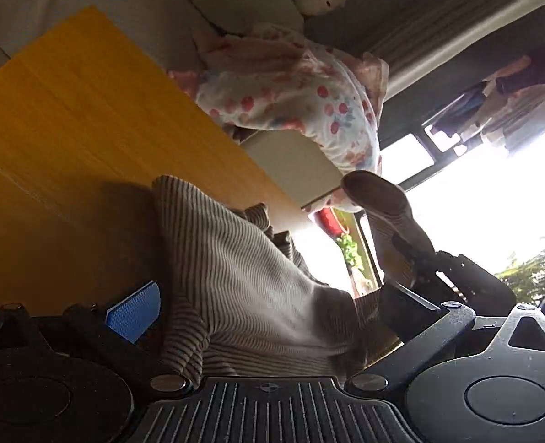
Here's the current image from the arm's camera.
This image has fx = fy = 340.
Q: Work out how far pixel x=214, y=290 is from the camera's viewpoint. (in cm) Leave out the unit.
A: 20.8
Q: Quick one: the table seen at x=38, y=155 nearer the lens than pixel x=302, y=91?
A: Yes
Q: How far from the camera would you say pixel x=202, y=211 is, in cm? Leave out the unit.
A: 24.2
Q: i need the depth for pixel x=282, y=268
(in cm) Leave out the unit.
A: 31.2
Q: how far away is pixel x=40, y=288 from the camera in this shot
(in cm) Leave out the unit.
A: 13.9
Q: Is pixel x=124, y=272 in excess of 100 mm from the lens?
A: Yes
